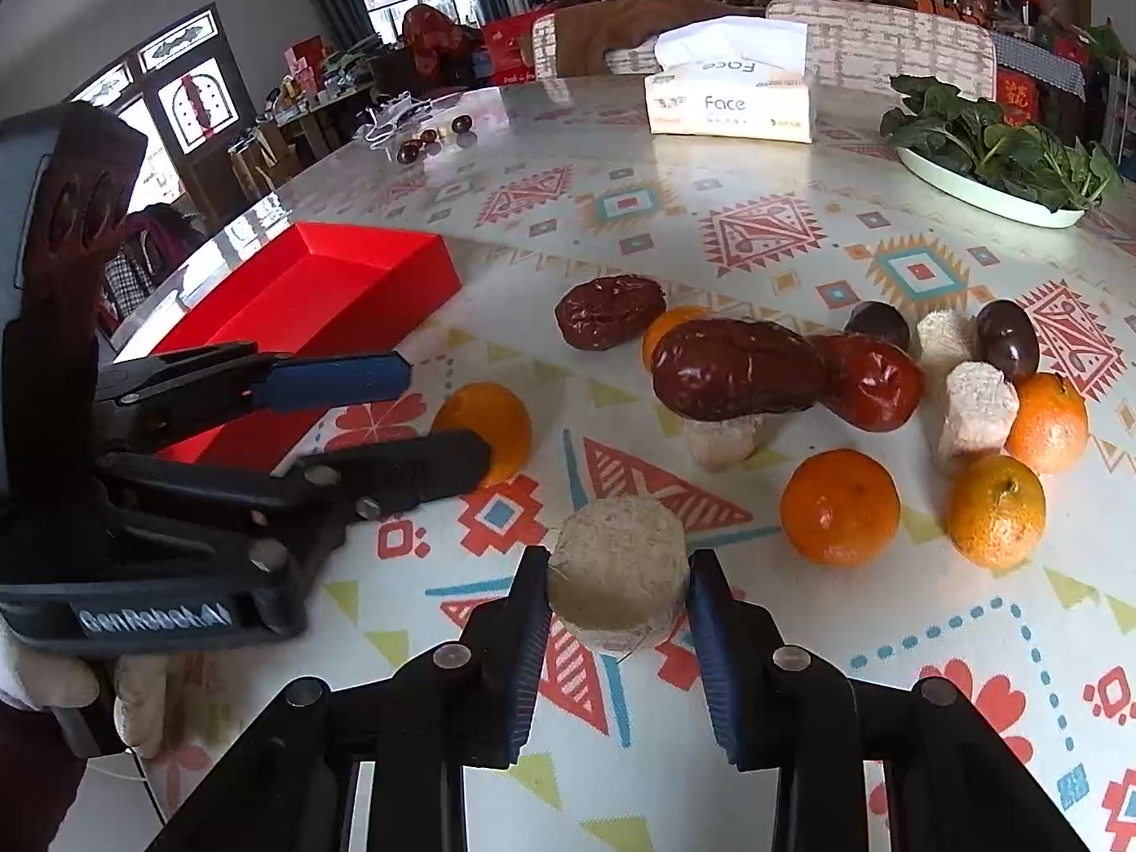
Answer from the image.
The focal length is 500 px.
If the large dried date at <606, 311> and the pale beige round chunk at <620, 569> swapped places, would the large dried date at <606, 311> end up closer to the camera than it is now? yes
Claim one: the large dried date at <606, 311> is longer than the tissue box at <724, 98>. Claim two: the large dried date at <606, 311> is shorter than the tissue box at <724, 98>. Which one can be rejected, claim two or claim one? claim one
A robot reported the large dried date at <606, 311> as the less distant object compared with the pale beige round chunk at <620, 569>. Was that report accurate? no
